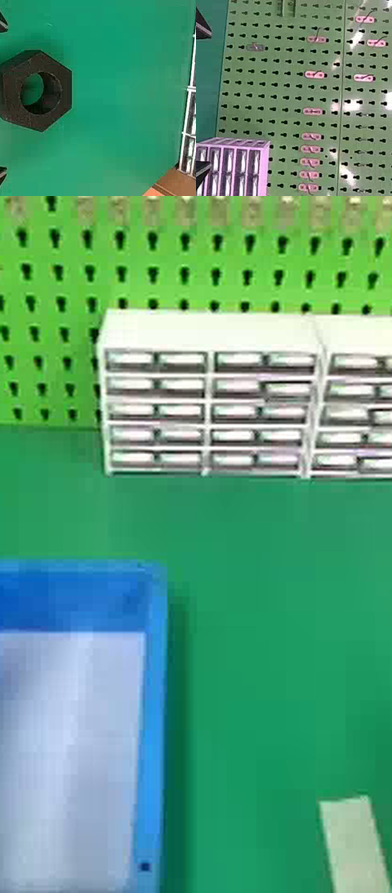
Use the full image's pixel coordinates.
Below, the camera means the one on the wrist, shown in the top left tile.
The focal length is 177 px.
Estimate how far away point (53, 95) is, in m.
0.236
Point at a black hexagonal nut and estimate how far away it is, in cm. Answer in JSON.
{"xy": [7, 95], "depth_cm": 18.2}
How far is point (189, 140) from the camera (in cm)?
60.9
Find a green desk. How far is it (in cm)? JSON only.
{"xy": [116, 101], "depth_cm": 37.0}
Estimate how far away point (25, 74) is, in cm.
19.0
